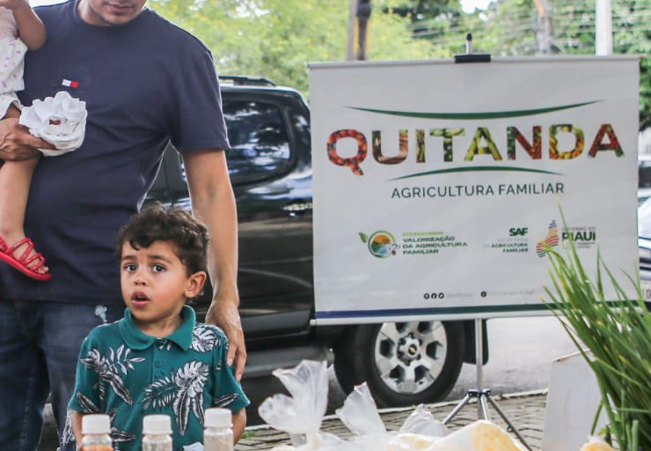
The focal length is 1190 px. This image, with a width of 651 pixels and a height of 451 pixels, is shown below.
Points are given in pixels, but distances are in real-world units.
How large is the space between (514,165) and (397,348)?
207 centimetres

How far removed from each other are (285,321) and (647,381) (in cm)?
509

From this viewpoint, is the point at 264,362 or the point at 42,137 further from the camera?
the point at 264,362

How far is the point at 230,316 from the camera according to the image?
3.13m

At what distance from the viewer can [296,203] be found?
706 centimetres

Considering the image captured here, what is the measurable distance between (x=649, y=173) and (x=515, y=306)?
52.2ft

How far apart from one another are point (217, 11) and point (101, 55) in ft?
111

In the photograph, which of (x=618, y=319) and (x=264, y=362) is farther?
(x=264, y=362)

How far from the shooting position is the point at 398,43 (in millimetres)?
43212

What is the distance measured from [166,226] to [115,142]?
0.38 meters

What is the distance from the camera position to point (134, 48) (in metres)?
3.22

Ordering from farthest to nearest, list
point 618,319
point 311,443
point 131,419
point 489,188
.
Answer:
point 489,188
point 131,419
point 618,319
point 311,443

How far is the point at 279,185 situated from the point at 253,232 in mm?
336

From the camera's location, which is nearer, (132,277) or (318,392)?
(318,392)

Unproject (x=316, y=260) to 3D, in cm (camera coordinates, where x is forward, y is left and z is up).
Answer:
(577, 4, -17)

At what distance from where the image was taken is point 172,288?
9.51 feet

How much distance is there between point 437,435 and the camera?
2141 millimetres

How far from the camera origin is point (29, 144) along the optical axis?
3.18m

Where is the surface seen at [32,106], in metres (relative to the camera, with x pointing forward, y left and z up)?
(3.19, 0.78, 0.31)

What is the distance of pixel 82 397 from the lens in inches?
110

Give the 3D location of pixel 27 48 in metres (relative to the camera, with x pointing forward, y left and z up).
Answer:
(3.36, 0.83, 0.49)

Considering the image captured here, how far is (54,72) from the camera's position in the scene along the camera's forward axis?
128 inches

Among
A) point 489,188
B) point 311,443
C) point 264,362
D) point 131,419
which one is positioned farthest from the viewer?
point 264,362
